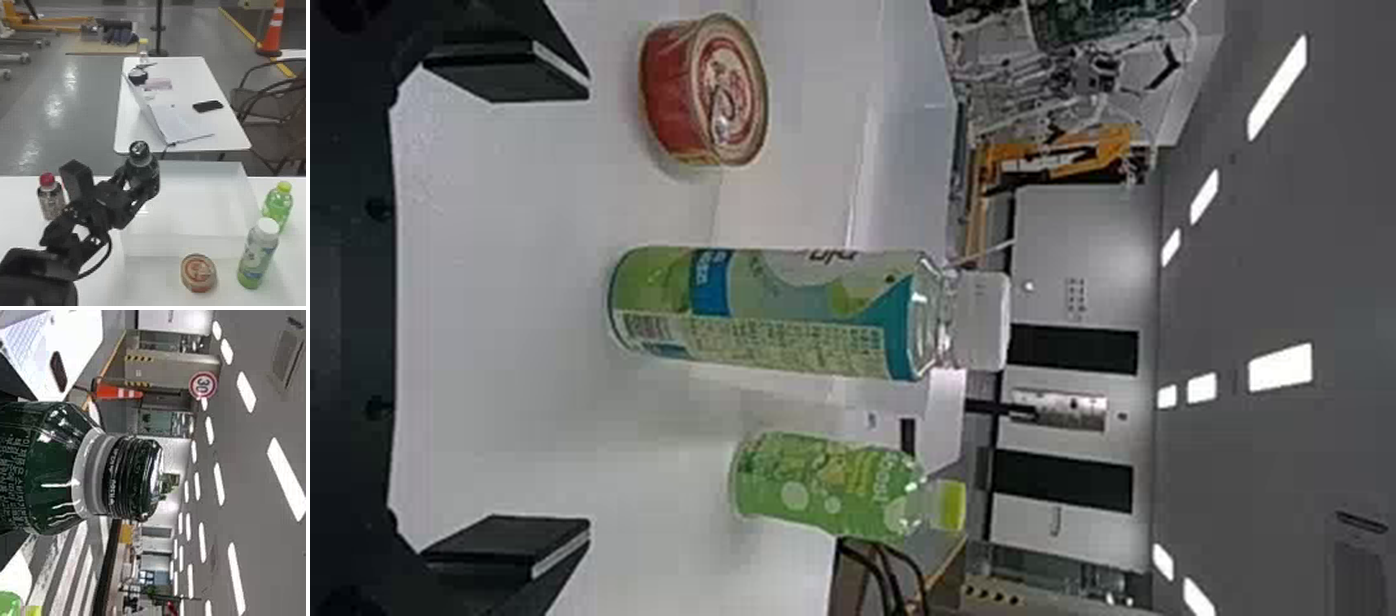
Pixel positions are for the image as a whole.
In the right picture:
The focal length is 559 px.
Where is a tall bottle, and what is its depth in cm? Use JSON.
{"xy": [773, 314], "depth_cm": 24.0}
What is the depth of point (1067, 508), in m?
9.52
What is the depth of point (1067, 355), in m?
9.61
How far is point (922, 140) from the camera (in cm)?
58.9
